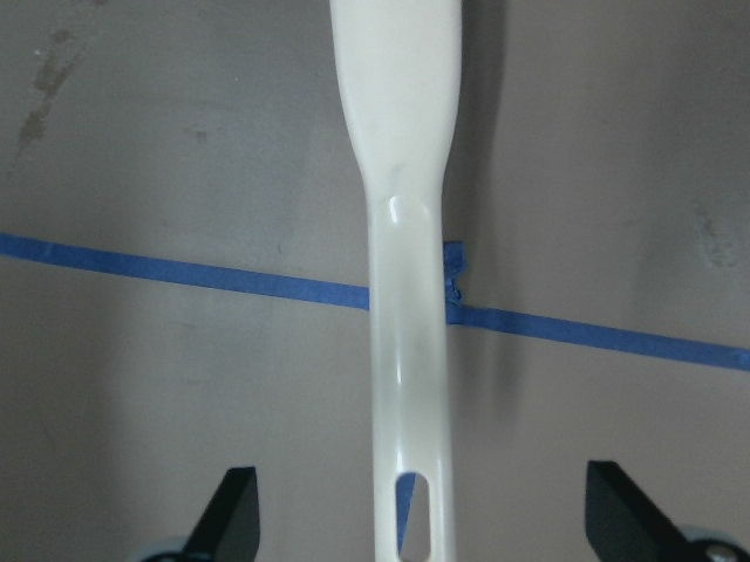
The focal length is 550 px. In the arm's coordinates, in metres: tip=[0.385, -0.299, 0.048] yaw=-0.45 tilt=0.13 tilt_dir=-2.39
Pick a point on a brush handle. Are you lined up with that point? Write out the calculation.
Brush handle: at (396, 46)
Spot straight below the gripper: (414, 394)
Error right in the picture ≈ -0.005 m
Error up in the picture ≈ 0.128 m
Picture right, in the arm's axes = (cos(yaw), sin(yaw)) = (cos(-0.45), sin(-0.45)) = (0.900, -0.435)
Picture up, in the arm's axes = (-sin(yaw), cos(yaw)) = (0.435, 0.900)
Move = error right × picture right + error up × picture up = -0.005 × (0.900, -0.435) + 0.128 × (0.435, 0.900) = (0.051, 0.117) m
Goal = tip + move = (0.385, -0.299) + (0.051, 0.117) = (0.436, -0.182) m
Distance to move = √(0.051² + 0.117²) = 0.128 m
Lined up (within 0.02 m)? 0.128 ≥ 0.02, so no
